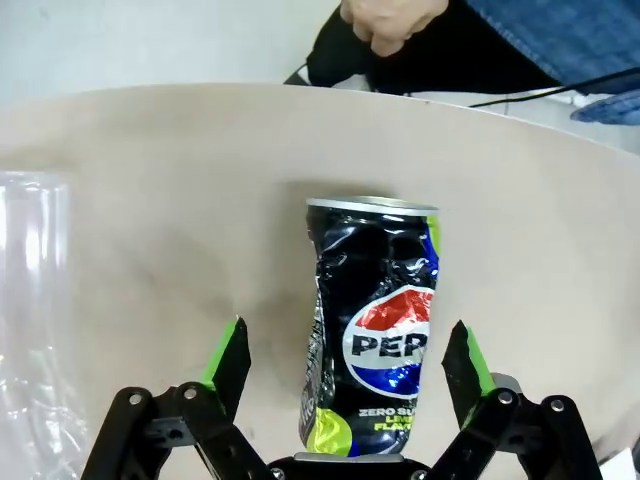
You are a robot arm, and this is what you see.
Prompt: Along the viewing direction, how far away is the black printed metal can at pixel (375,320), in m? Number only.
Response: 0.124

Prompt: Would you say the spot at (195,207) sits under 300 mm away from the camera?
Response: yes

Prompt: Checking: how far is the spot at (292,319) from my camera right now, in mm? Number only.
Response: 167

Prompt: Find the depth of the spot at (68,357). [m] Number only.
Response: 0.146

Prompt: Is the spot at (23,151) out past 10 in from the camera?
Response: no

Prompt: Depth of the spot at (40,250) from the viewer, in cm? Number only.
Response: 13.5

